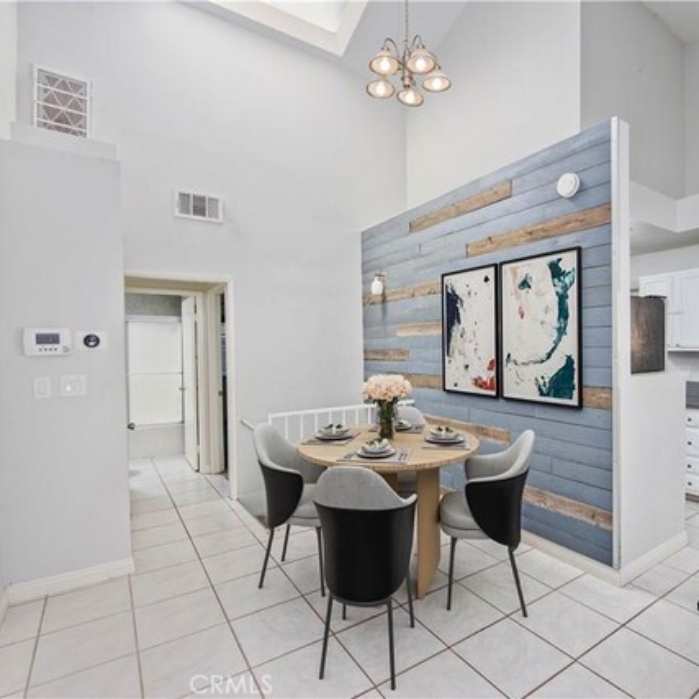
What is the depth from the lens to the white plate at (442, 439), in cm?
272.8
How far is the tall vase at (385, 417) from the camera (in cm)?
290.6
